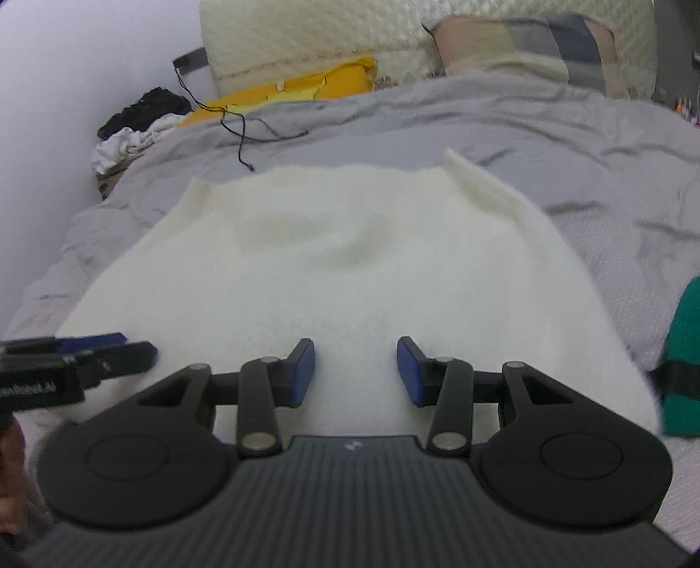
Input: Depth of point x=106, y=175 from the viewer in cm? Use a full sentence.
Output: From the lens, point x=106, y=175 is about 90.3 centimeters away.
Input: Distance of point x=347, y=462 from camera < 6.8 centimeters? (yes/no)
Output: yes
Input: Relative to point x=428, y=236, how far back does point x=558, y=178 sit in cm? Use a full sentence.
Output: The camera's distance to point x=558, y=178 is greater than its distance to point x=428, y=236 by 11.2 centimeters.
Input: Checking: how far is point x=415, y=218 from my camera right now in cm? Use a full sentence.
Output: In camera coordinates, point x=415, y=218 has a depth of 29.1 centimeters.
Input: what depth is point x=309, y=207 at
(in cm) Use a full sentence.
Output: The range from the camera to point x=309, y=207 is 29.5 centimeters.
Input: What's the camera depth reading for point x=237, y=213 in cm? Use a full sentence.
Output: Point x=237, y=213 has a depth from the camera of 33.7 centimeters.
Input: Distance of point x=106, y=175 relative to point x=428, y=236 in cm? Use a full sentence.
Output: The Euclidean distance from point x=428, y=236 to point x=106, y=175 measures 123.6 centimeters.
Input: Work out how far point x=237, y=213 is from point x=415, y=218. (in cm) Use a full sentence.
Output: The vector from point x=237, y=213 to point x=415, y=218 has a length of 19.2 centimeters.
